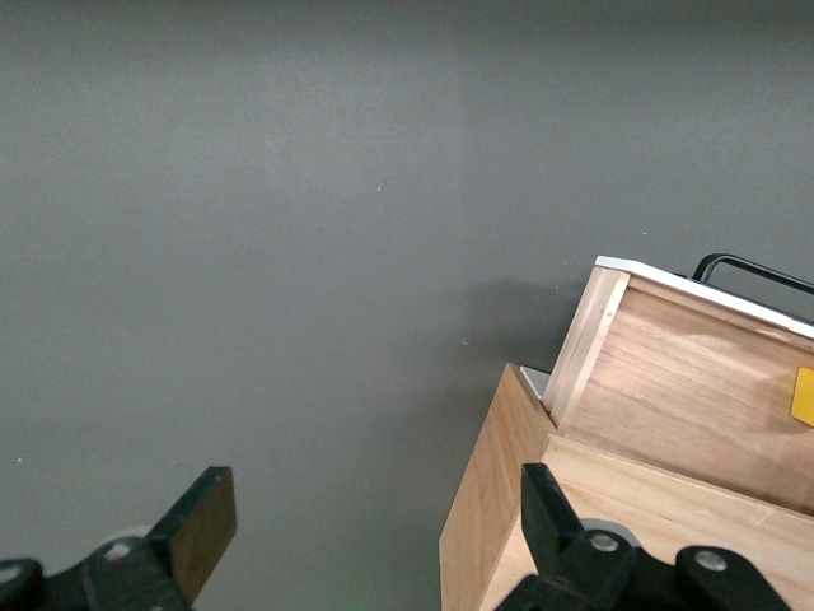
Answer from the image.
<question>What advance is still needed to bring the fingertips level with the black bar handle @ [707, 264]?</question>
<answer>10.3in</answer>
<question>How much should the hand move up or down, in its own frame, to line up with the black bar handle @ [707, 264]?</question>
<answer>3.1in up</answer>
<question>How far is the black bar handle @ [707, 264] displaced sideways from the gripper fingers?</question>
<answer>10.4in right</answer>
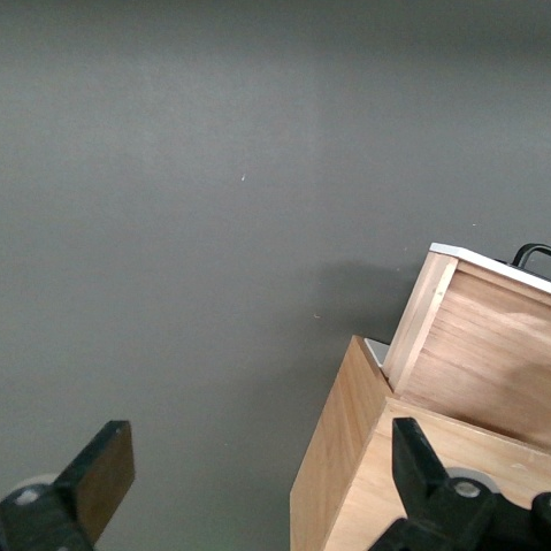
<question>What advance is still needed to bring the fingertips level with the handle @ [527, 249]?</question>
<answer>11.2in</answer>
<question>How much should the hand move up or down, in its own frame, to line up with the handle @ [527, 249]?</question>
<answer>2.7in up</answer>
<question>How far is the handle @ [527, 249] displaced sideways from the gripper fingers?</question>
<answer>9.6in right</answer>
